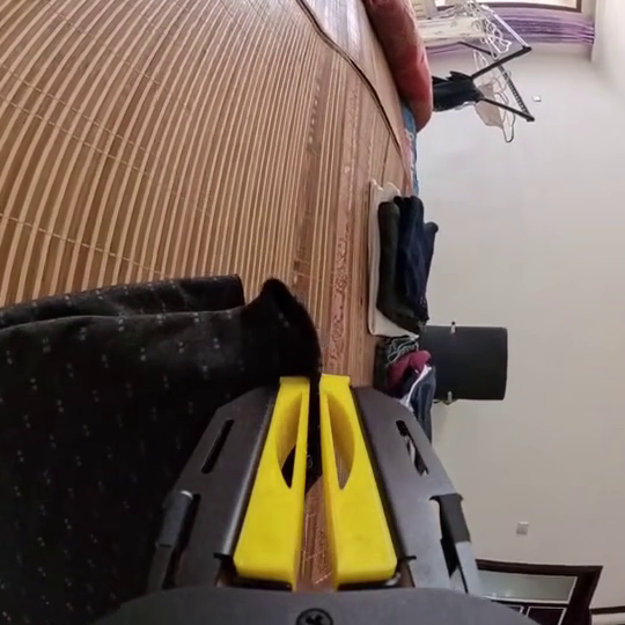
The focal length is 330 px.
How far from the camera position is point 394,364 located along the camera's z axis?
1.012m

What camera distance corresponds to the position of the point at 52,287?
0.886 feet

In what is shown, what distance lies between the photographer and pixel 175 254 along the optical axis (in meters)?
0.427

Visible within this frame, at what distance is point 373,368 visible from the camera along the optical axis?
1.018 metres

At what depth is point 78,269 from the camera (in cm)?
30.0

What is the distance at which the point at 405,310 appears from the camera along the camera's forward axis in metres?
1.065

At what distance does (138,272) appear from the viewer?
1.218 feet
